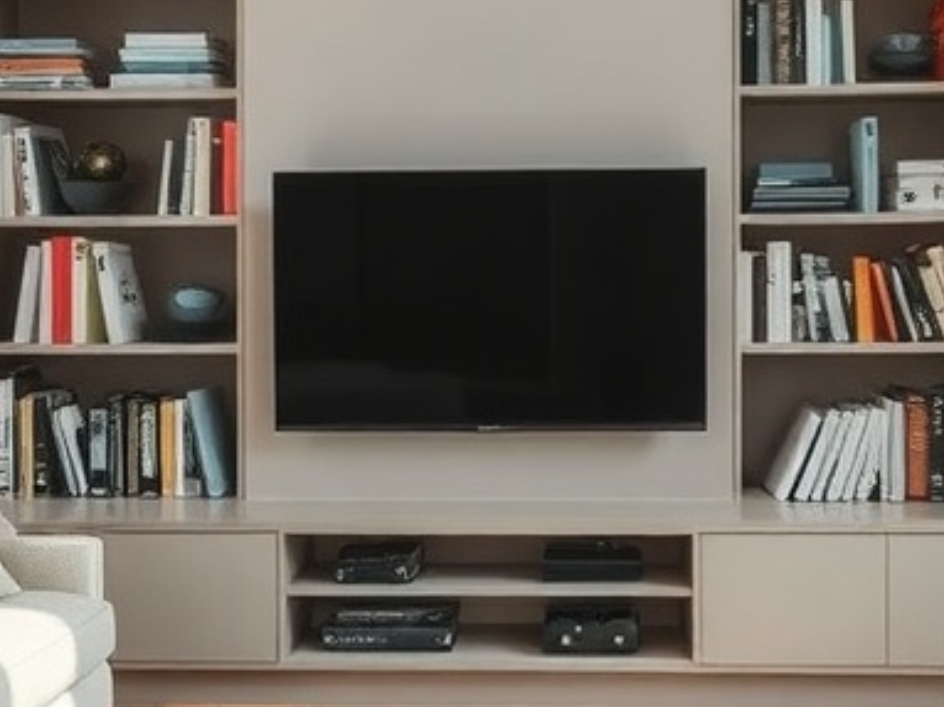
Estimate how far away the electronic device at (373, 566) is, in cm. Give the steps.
Edge pixels: (333, 565), (424, 564)
Actual span ≈ 22.4 cm
Apparent span = √((424 − 333)² + (565 − 564)²) = 91 px
Focal length ≈ 1960 px
Depth = focal length × actual span ÷ apparent span = 1960 × 22.4 ÷ 91 = 482.5 cm
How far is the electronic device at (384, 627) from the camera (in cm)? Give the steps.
Edge pixels: (311, 628), (459, 627)
Actual span ≈ 36.0 cm
Apparent span = √((459 − 311)² + (628 − 627)²) = 148 px
Depth = focal length × actual span ÷ apparent span = 1960 × 36.0 ÷ 148 = 476.8 cm
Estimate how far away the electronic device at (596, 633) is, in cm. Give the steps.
Edge pixels: (540, 630), (641, 630)
Actual span ≈ 24.6 cm
Apparent span = 641 − 540 = 101 px
Depth = focal length × actual span ÷ apparent span = 1960 × 24.6 ÷ 101 = 477.4 cm
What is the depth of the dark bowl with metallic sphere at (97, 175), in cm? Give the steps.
Edge pixels: (93, 143), (93, 216)
Actual span ≈ 19.3 cm
Apparent span = 216 − 143 = 73 px
Depth = focal length × actual span ÷ apparent span = 1960 × 19.3 ÷ 73 = 518.2 cm
